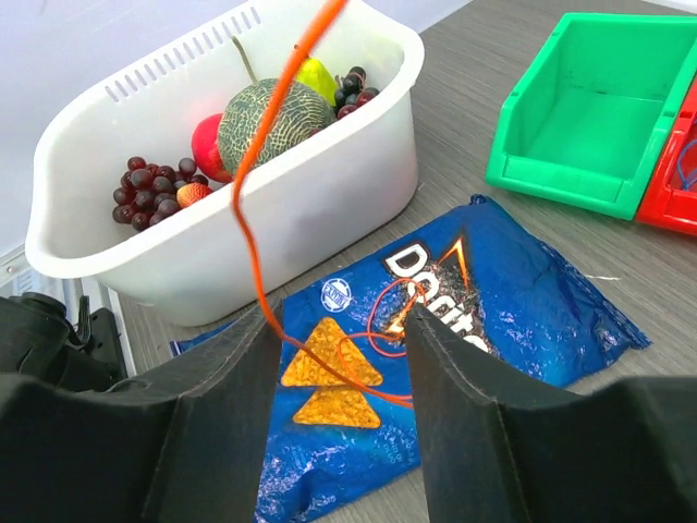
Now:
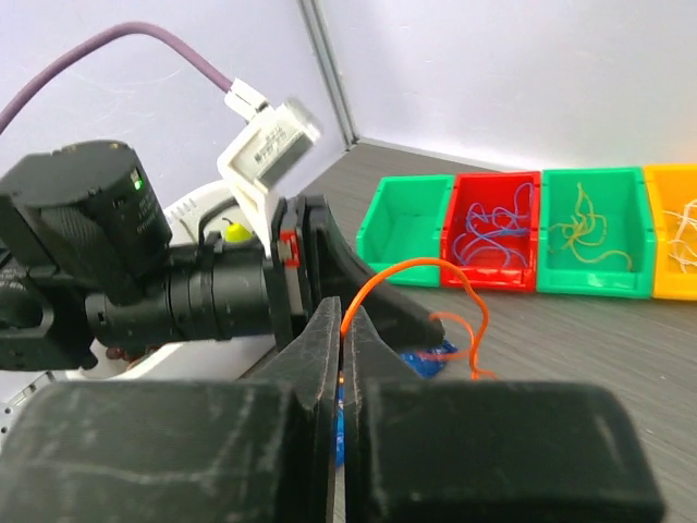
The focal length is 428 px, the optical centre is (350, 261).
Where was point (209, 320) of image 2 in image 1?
moved
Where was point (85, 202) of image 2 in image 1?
moved
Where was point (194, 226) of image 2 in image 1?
[254, 53]
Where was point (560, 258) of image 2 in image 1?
out of view
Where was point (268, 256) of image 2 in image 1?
out of view
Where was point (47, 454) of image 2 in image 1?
on the gripper
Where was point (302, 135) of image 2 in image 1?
out of view
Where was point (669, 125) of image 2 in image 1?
out of view
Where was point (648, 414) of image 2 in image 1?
out of view
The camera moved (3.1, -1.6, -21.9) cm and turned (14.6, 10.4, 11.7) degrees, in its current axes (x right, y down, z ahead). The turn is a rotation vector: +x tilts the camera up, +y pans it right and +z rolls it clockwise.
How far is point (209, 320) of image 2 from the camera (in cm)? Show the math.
In image 1: it moved, so can't triangulate
Depth ~ 23.3 cm
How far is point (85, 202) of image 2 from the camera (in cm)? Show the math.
In image 1: it moved, so can't triangulate
Depth ~ 18.1 cm
